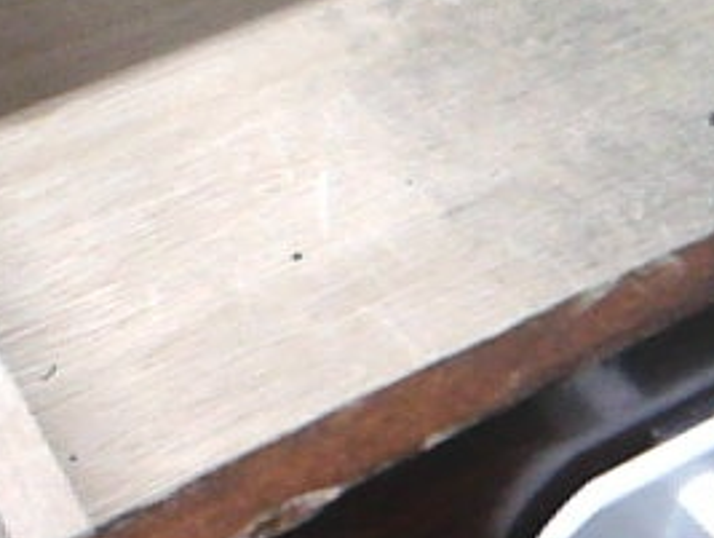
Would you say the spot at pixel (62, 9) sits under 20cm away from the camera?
no
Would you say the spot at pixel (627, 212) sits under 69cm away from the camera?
yes
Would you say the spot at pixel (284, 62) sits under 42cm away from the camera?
yes
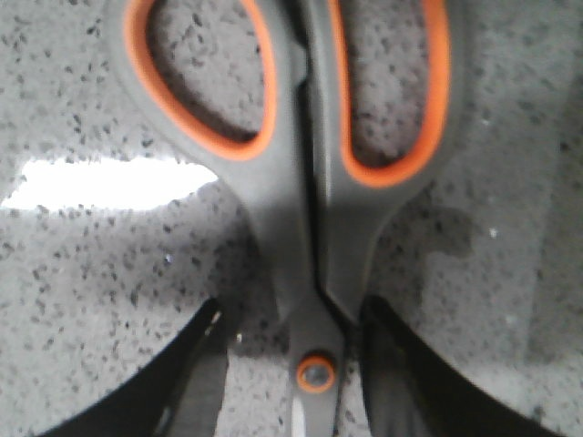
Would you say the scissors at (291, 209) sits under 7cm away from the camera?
no
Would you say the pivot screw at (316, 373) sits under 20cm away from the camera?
yes
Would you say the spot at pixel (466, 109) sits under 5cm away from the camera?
no
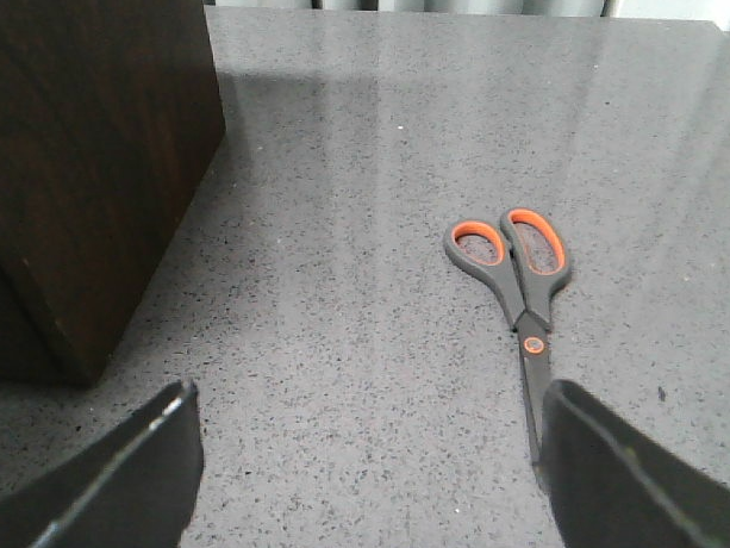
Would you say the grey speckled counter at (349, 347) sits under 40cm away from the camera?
yes
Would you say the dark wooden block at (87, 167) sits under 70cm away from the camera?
yes
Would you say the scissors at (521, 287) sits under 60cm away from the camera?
yes
